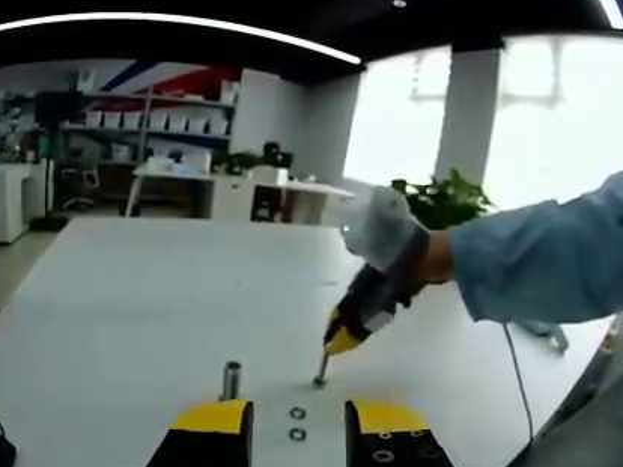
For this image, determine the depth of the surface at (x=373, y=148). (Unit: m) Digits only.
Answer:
4.168
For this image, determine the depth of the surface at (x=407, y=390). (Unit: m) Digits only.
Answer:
0.409
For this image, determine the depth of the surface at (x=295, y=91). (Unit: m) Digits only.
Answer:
5.771
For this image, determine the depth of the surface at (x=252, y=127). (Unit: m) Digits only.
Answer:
5.526
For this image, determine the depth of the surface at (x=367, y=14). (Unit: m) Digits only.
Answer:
3.142
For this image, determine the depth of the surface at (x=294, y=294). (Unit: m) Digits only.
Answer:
0.682
